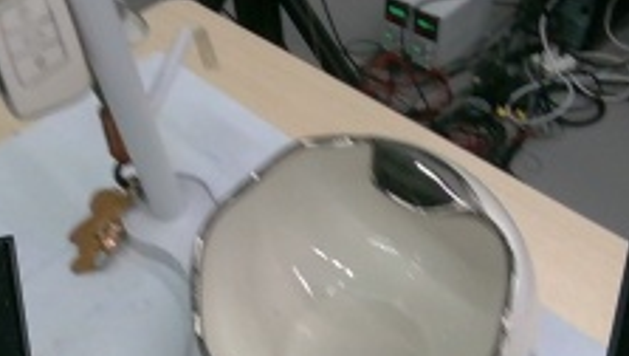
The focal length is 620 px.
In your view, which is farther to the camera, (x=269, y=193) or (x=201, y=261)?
(x=269, y=193)

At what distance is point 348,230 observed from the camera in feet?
0.946

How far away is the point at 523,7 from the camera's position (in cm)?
149.3

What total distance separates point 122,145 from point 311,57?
126.5cm

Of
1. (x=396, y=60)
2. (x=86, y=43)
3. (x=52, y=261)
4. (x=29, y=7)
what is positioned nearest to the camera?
(x=29, y=7)

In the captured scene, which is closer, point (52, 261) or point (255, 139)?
point (52, 261)

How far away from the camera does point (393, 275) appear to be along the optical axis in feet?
0.944

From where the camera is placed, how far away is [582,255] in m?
0.362

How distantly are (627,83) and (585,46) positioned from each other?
5.25 inches

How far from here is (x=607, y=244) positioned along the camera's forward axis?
370mm

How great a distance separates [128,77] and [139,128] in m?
0.031

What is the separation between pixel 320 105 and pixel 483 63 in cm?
107.1

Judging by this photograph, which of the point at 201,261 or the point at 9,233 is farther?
the point at 9,233

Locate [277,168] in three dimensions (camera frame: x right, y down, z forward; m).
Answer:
(-0.017, -0.004, 0.271)

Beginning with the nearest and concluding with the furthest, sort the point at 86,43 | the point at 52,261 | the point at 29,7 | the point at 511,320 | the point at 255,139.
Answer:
the point at 511,320 < the point at 29,7 < the point at 86,43 < the point at 52,261 < the point at 255,139

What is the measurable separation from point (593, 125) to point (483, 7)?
367mm

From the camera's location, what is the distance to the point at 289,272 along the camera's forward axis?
0.287 metres

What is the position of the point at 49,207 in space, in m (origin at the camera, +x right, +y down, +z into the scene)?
(-0.177, 0.019, 0.392)

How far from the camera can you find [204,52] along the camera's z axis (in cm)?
53.5

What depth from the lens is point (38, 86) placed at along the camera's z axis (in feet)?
0.853

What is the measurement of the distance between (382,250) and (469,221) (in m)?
0.072

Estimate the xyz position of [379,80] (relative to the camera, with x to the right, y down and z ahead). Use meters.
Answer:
(0.144, -0.220, 1.457)

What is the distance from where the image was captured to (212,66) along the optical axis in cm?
51.9
